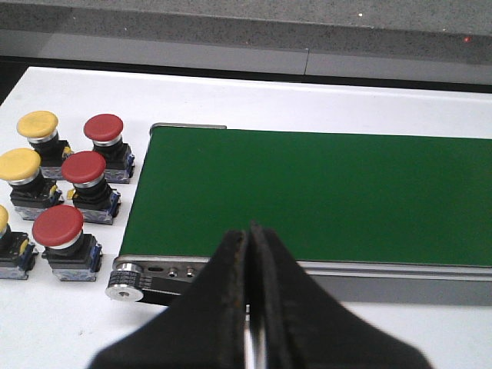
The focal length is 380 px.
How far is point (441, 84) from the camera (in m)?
0.574
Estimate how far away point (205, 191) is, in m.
0.338
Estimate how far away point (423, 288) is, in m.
0.336
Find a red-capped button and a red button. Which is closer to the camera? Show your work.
Red-capped button: pixel (103, 127), depth ~ 37.5 cm
Red button: pixel (82, 167), depth ~ 34.0 cm
Depths: 34.0 < 37.5
Answer: red button
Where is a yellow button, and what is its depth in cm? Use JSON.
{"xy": [38, 123], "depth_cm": 37.4}
